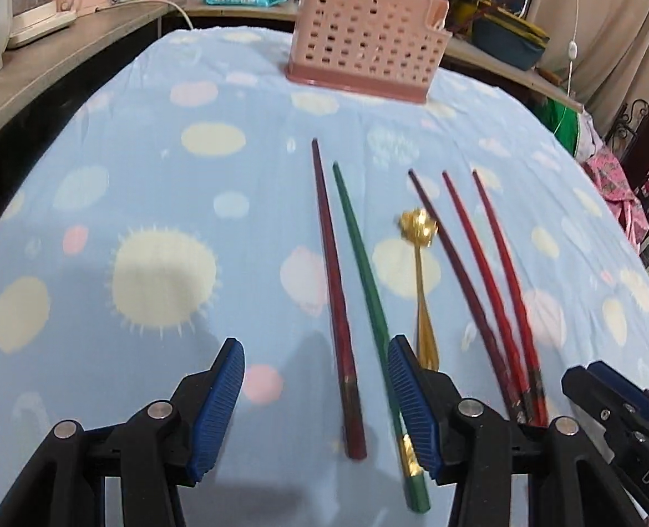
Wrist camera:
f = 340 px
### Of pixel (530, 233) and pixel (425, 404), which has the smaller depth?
Pixel (425, 404)

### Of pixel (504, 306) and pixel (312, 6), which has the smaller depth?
Pixel (504, 306)

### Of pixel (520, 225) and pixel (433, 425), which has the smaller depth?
Pixel (433, 425)

